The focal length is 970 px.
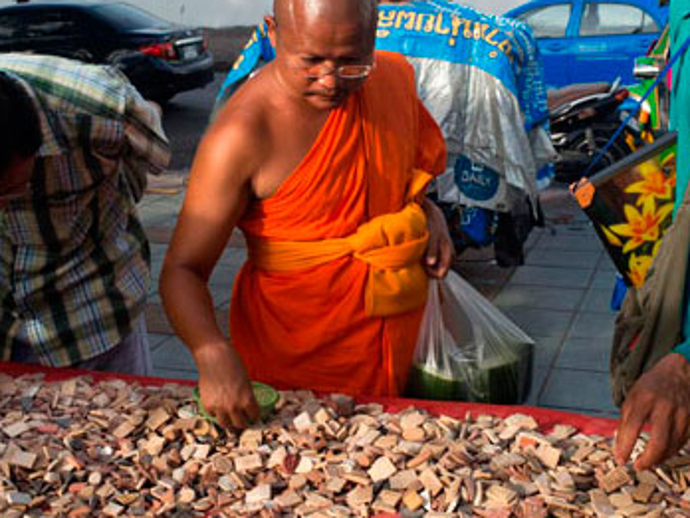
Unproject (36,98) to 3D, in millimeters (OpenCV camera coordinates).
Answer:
(-777, -405, 2441)

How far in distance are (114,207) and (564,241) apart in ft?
15.0

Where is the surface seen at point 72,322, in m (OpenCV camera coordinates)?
(-0.76, 0.18, 2.73)

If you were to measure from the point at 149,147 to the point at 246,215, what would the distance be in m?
0.49

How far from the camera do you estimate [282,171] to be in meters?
2.29

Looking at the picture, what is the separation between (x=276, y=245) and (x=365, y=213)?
235mm

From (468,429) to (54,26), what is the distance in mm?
12363

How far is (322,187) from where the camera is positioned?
2.29 metres

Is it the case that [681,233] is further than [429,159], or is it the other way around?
[429,159]

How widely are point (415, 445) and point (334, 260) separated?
1.83 ft

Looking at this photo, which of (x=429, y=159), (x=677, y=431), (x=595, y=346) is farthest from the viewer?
(x=595, y=346)

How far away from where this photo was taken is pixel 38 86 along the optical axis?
2.54 m

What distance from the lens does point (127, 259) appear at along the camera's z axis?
2.85 metres

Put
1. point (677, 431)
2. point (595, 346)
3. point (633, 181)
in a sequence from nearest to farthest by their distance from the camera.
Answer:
point (677, 431) < point (633, 181) < point (595, 346)

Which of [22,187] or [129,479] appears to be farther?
[22,187]

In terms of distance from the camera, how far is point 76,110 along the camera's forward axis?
8.33 feet

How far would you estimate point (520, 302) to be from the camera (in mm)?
5434

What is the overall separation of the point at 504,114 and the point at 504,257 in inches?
42.4

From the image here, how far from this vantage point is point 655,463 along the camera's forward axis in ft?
5.48

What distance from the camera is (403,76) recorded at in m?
2.54

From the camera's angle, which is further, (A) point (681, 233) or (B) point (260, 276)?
(B) point (260, 276)

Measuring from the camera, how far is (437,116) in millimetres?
5079

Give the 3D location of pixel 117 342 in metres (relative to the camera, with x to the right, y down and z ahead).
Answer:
(-0.65, 0.24, 2.83)
